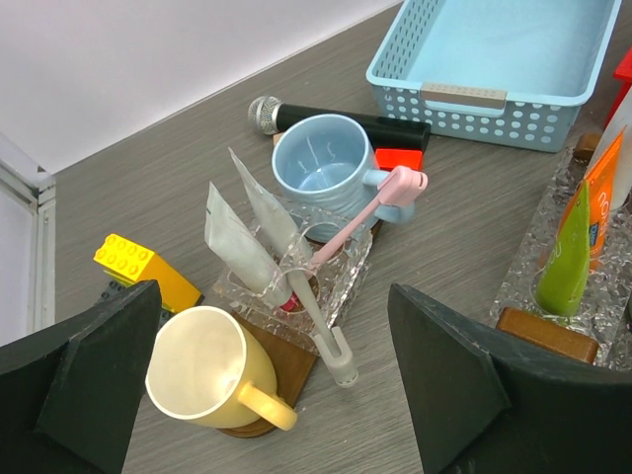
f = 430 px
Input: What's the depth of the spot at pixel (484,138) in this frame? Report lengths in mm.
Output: 477
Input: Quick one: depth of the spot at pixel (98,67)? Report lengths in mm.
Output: 583
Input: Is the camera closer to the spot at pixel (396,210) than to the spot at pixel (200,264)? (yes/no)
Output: Yes
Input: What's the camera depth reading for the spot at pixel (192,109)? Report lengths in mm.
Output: 648
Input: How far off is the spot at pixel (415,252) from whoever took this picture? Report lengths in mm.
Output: 440
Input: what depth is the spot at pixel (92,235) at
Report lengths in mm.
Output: 569
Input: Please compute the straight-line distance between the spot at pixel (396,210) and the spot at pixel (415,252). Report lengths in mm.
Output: 72
